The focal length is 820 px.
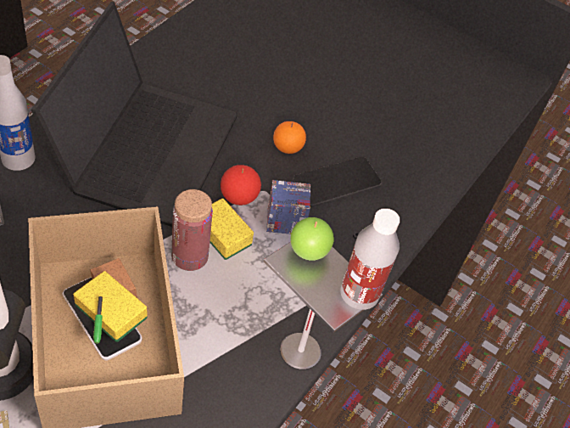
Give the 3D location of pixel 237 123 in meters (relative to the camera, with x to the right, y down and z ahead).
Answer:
(-0.092, -0.177, 1.598)

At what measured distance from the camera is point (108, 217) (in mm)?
1277

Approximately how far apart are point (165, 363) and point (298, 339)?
214mm

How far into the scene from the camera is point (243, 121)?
160.3cm

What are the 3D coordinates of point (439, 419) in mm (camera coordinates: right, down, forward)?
(429, 571, 2285)

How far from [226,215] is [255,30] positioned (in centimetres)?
55.4

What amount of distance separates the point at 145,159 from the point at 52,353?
1.371 ft

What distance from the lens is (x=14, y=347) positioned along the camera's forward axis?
1.154m

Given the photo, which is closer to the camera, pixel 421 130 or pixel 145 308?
pixel 145 308

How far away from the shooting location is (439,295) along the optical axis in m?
2.486

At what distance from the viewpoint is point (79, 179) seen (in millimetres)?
1439

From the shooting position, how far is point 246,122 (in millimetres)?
1602

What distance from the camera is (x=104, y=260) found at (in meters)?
1.355

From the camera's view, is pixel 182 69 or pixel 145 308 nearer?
pixel 145 308

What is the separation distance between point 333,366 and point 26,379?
1288mm

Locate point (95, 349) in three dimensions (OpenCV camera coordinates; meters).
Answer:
(-0.293, 0.209, 1.251)

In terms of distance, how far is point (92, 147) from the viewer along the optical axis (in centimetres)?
146.8

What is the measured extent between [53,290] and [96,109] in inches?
13.93

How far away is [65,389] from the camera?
1081mm

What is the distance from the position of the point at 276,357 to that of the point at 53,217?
1.350 ft
